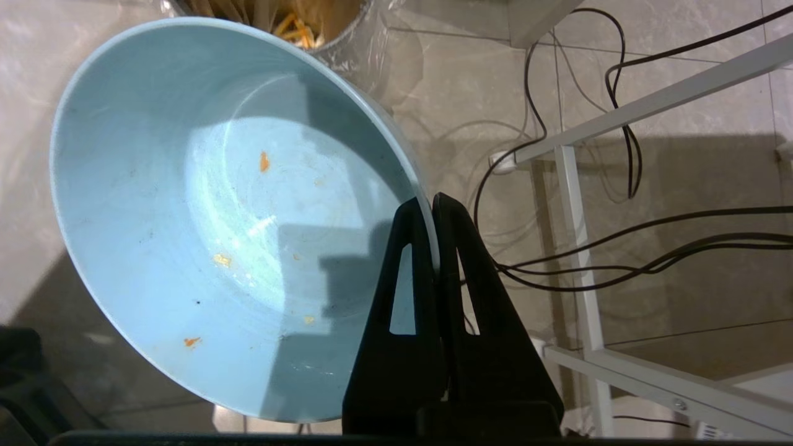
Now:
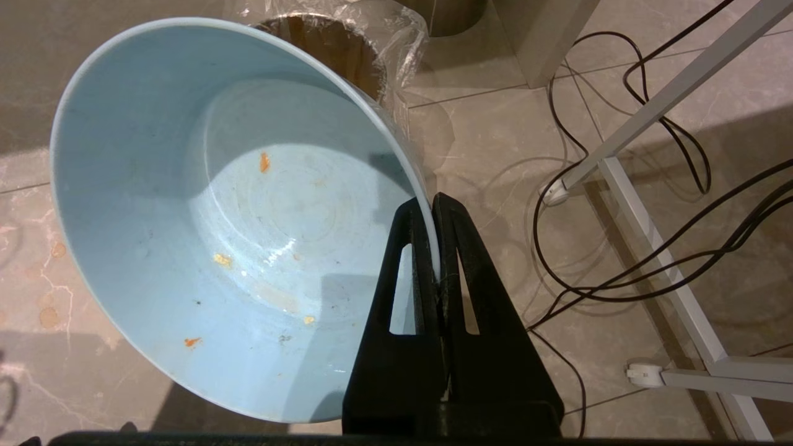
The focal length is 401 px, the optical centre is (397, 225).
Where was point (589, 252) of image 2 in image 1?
[517, 227]
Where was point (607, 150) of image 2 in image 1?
[567, 140]
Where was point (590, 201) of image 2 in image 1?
[533, 178]
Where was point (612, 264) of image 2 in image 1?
[533, 243]
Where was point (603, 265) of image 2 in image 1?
[525, 242]
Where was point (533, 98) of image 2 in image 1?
[511, 57]
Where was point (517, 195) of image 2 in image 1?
[468, 155]
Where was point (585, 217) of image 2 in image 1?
[523, 193]
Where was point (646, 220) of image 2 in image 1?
[579, 216]
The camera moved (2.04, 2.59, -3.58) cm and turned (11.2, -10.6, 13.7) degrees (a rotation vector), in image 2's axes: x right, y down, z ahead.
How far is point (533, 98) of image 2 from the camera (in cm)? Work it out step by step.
In image 1: (511, 57)
Lens distortion: small
With the camera's turn undone = (511, 57) rotated by (-11.2, 10.6, -13.7) degrees = (550, 105)
Shift in x = 550 − 533 = 17 px
Pixels from centre = 550 − 397 = 153 px
Depth = (focal length × move right − pixels from centre × move ahead) / shift = (401 × 2.04 − 153 × (-3.58)) / 17 = (818.04 − (-547.74)) / 17 = 1365.78 / 17 = 80.3 cm
